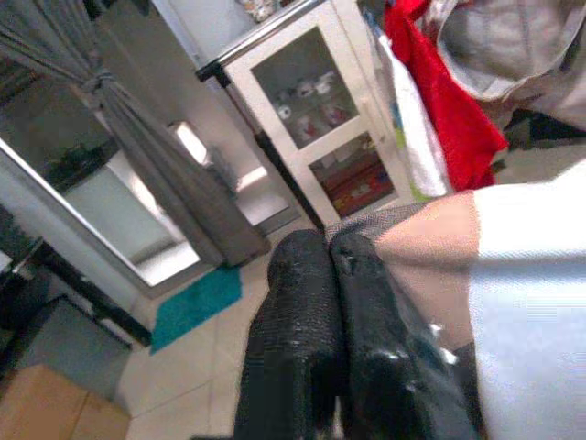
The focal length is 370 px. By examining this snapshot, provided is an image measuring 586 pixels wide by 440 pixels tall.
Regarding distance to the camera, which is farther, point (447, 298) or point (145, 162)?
point (145, 162)

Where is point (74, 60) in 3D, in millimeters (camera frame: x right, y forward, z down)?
(-697, 1167, -507)

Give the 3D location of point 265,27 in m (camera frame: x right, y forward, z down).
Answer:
(-0.055, 0.696, -0.364)

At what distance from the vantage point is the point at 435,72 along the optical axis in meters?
0.555

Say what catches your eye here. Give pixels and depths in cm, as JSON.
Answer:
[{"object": "fabric", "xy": [526, 313], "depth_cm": 7.7}]

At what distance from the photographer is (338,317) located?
0.064 metres

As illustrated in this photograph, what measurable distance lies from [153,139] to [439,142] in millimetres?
1029

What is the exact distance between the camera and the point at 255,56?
1.001m

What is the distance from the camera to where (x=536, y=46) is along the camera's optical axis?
2.304 ft

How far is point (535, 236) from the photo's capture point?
7.4 centimetres

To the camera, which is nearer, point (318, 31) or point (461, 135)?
point (461, 135)

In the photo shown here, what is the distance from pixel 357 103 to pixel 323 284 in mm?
1114

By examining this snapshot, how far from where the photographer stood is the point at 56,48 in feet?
3.744

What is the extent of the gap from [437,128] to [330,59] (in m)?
0.613

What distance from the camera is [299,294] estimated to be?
0.065 metres

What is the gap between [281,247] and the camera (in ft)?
0.278

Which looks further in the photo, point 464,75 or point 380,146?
point 380,146

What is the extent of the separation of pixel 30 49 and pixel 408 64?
114.9cm
